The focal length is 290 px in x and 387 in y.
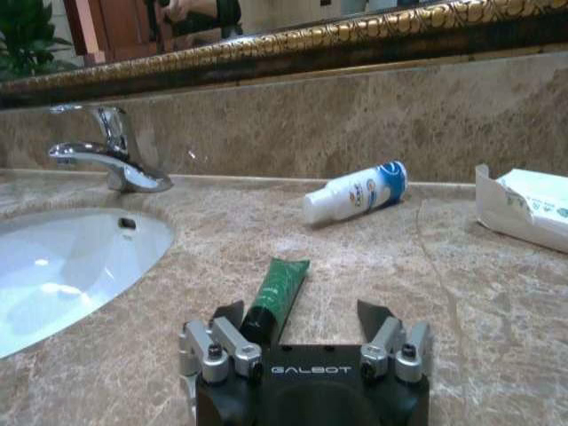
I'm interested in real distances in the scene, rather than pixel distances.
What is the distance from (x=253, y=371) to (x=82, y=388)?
142 millimetres

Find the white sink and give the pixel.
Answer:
(63, 266)

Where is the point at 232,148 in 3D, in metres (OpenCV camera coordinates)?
(-0.100, -0.097, 0.532)

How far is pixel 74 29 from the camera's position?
4.700 feet

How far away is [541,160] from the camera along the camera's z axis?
1.183ft

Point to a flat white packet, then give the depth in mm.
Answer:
[527, 208], 263 mm

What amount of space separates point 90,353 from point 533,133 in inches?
19.71

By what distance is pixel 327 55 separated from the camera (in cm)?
43.0

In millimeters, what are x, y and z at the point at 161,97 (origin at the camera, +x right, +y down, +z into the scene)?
(-251, -181, 571)

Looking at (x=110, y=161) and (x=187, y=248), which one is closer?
(x=187, y=248)

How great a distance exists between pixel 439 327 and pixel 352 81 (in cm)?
30.8

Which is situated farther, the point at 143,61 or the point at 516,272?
the point at 143,61

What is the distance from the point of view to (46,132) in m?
0.75

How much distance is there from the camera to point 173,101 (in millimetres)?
560

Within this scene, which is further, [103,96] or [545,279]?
[103,96]

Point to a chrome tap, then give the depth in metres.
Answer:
[106, 160], 0.493 metres

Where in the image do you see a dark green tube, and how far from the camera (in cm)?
(276, 289), 21.8 cm

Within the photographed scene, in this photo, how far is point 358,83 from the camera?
0.42 metres

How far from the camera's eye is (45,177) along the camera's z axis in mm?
730

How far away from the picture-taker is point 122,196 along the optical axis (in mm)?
545

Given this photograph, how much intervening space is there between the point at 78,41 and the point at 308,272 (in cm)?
175.0
